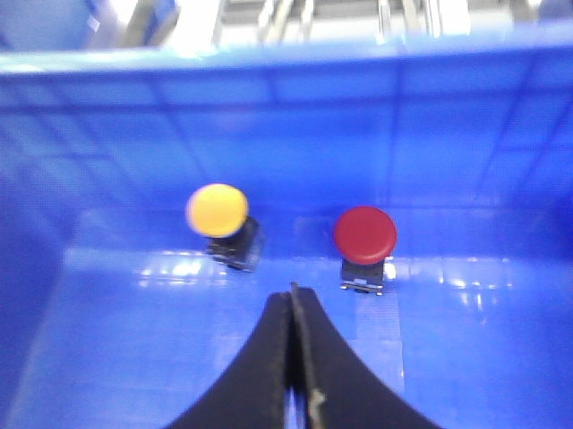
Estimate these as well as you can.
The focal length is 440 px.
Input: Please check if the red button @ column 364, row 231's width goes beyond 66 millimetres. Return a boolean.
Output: False
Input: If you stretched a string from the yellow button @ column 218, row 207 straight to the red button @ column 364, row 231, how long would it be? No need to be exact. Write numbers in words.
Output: Ninety-nine millimetres
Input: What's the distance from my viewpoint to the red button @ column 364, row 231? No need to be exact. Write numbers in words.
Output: Two hundred seventy-six millimetres
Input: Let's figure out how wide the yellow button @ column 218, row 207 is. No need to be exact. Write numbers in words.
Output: Forty-two millimetres
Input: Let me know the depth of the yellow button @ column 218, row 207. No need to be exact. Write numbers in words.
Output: Two hundred ninety-seven millimetres
